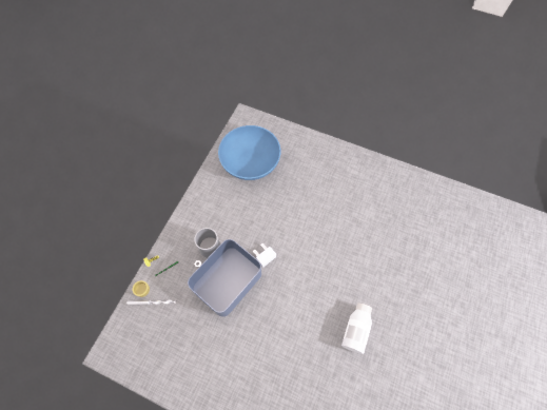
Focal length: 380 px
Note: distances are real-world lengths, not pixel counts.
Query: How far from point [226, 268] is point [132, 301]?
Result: 204 mm
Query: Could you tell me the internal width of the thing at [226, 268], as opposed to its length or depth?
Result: 96 mm
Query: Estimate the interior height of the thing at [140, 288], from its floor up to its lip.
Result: 12 mm
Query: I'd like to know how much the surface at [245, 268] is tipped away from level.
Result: 0°
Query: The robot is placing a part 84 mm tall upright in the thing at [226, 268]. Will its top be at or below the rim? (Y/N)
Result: N
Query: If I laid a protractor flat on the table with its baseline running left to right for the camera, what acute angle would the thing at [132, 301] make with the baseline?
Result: 2°
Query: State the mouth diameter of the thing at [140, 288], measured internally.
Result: 26 mm
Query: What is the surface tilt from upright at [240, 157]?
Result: 87°
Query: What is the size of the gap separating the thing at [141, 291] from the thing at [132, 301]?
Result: 8 mm
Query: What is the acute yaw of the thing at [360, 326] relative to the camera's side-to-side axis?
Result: 69°
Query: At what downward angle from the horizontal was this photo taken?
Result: 65°
